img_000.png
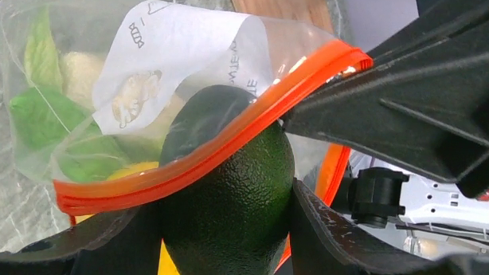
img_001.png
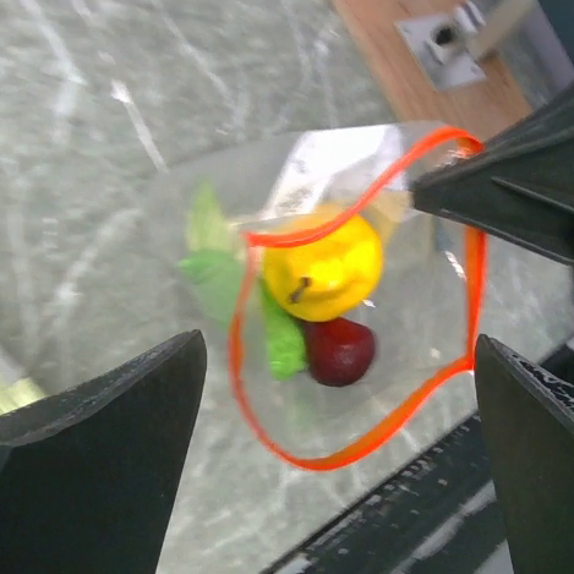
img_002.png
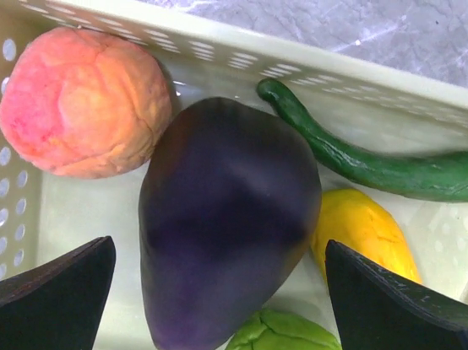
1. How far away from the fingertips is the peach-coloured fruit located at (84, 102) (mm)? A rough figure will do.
74 mm
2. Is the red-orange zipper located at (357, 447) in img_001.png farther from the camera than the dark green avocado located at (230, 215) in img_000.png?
yes
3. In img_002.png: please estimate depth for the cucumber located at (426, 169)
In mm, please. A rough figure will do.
179 mm
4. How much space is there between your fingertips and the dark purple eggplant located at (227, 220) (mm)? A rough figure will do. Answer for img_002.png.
22 mm
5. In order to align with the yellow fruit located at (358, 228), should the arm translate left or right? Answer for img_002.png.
right
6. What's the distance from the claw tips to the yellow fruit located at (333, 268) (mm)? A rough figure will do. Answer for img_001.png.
143 mm
